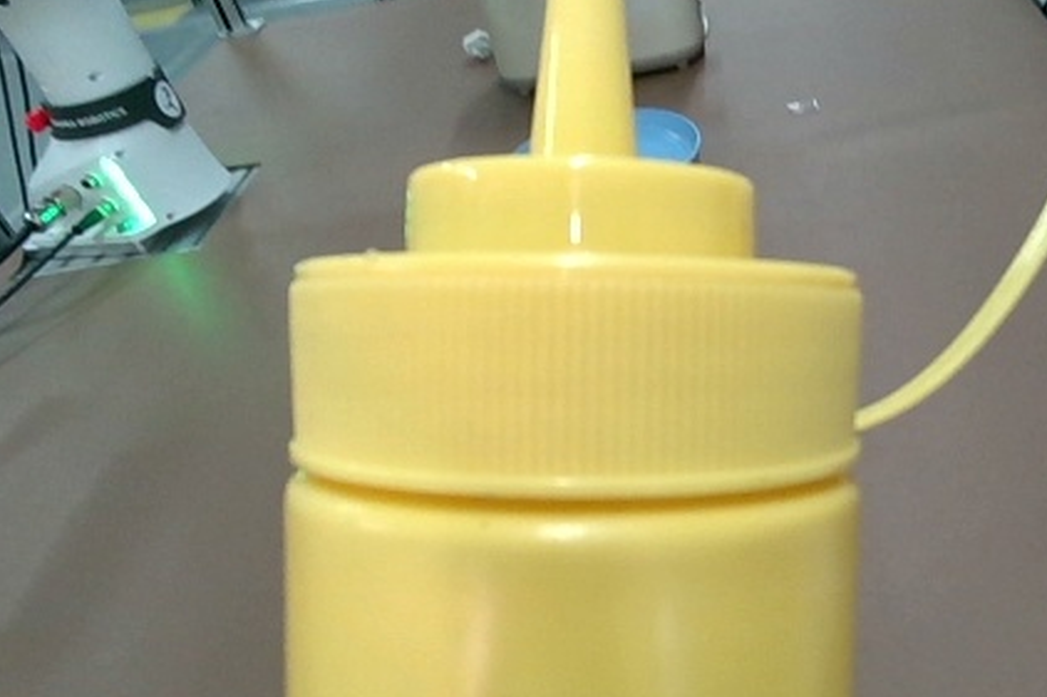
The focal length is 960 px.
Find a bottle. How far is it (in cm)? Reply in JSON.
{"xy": [574, 502], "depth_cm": 7.4}
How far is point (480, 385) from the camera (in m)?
0.074
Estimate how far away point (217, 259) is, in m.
0.975
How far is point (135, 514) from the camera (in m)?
0.687
